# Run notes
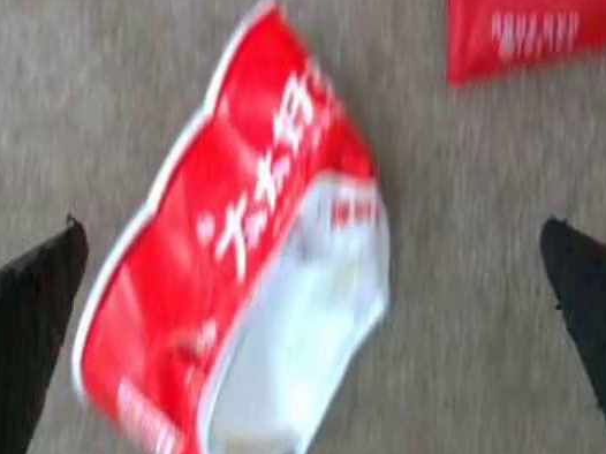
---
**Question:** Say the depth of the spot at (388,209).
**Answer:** 26 centimetres

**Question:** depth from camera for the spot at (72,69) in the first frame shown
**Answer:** 30 centimetres

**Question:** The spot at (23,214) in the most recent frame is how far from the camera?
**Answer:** 30 centimetres

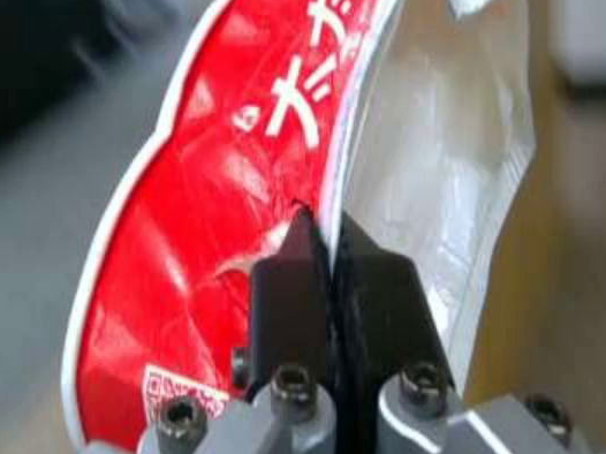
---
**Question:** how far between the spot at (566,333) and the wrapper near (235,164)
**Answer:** 54 centimetres

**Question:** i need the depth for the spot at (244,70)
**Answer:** 17 centimetres

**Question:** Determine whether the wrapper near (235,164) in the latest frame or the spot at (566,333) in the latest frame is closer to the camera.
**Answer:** The wrapper near (235,164) in the latest frame

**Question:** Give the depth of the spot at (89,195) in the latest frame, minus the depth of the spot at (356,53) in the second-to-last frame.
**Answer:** 95 centimetres

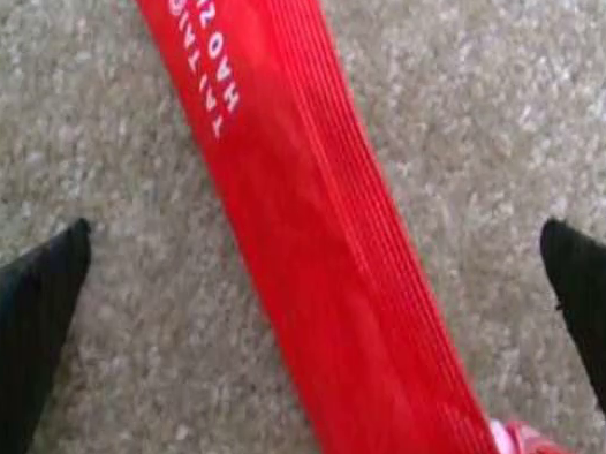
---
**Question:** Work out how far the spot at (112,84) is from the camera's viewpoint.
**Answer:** 14 centimetres

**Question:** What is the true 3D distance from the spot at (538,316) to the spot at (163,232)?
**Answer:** 10 centimetres

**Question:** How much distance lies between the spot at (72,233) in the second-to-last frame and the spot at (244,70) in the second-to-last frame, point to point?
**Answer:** 103 centimetres

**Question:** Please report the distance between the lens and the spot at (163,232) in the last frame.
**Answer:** 13 centimetres

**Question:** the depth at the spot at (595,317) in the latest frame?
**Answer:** 11 centimetres

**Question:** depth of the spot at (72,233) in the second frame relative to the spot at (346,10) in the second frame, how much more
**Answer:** 94 centimetres

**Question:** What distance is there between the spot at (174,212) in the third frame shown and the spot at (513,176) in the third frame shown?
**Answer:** 10 centimetres

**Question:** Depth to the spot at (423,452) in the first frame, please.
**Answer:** 25 centimetres

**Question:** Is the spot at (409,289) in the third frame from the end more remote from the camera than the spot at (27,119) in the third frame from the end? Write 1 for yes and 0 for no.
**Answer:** 0

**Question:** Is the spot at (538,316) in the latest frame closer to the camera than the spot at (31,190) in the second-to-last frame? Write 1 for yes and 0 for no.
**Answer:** 1

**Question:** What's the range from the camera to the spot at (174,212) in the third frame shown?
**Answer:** 13 centimetres

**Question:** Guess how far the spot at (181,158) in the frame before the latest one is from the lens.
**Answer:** 17 centimetres

